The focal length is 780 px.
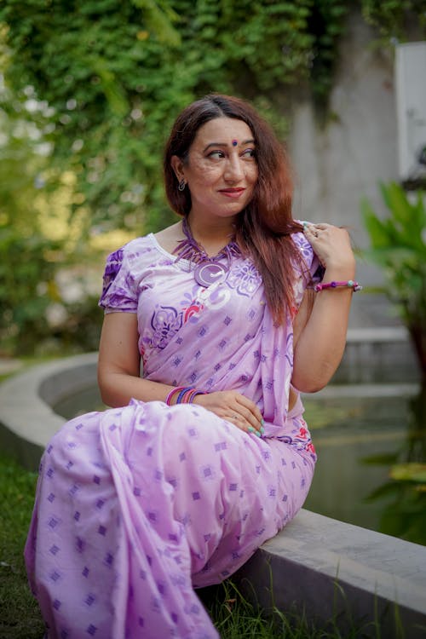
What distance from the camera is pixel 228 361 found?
6.80 feet

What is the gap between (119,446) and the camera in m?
1.78

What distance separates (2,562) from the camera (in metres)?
2.37

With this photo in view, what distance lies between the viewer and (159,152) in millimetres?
6969

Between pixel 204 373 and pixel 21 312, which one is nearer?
pixel 204 373

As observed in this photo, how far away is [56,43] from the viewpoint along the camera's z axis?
11.8 feet

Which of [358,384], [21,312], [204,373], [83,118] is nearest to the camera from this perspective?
[204,373]

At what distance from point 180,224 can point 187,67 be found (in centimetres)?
497

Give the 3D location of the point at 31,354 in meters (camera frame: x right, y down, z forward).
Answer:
(-1.96, 0.37, 8.47)

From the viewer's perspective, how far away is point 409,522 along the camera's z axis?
278cm

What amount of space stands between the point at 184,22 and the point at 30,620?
6.05 meters

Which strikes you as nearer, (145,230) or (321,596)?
(321,596)

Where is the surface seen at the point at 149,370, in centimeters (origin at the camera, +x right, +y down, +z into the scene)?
(-18, 14, 220)

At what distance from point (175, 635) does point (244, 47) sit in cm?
636

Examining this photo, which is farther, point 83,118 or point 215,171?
point 83,118

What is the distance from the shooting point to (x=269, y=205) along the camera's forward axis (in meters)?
2.18

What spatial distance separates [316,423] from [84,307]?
4602mm

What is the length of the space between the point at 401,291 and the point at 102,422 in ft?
14.3

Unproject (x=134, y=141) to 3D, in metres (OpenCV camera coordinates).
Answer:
(-0.69, -1.56, 6.87)

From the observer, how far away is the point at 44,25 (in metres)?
3.35

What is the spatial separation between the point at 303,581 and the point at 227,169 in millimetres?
1088

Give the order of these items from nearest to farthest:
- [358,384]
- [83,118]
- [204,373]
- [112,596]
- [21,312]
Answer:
[112,596] → [204,373] → [358,384] → [83,118] → [21,312]

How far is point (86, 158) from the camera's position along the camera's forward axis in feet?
23.0
